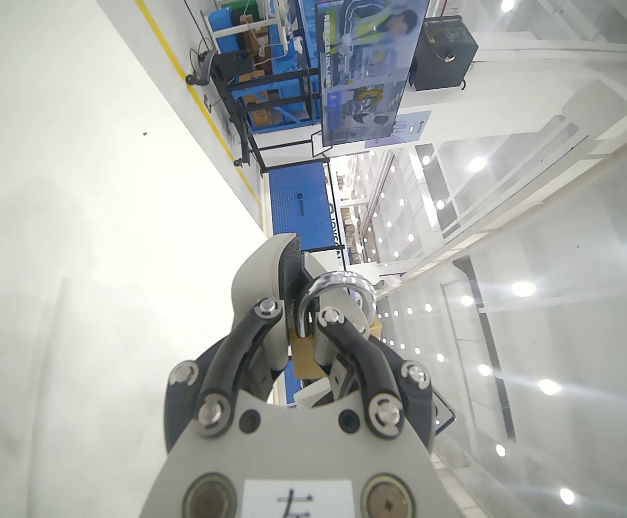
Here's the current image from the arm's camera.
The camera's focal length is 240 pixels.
Q1. how far away is pixel [542, 349] from pixel [500, 438]
In metres, please.
A1. 3.01

Q2. Between pixel [308, 28] and pixel [500, 438], which is nearer the lens?
A2. pixel [308, 28]

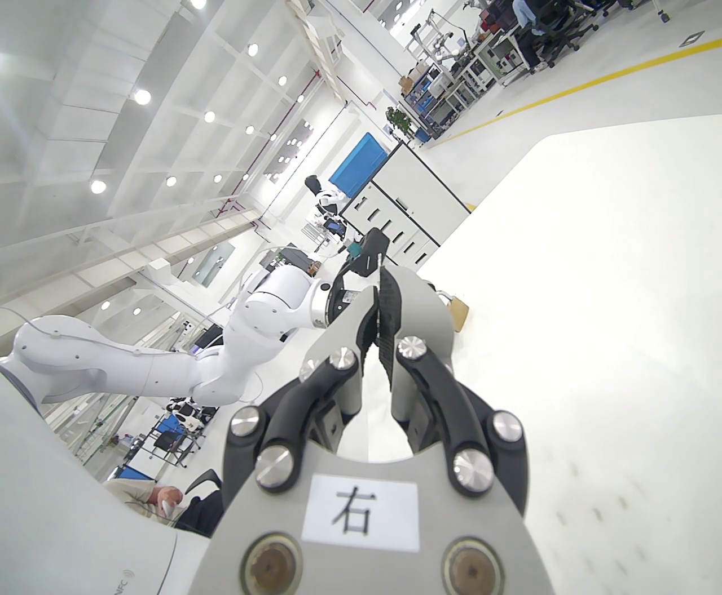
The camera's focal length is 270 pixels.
Q3. how far away is pixel [281, 372] from pixel [294, 316]
In metres, please.
A3. 4.15

Q4. Between pixel [303, 122] and pixel [287, 371], which is nearer the lens?
A4. pixel [287, 371]

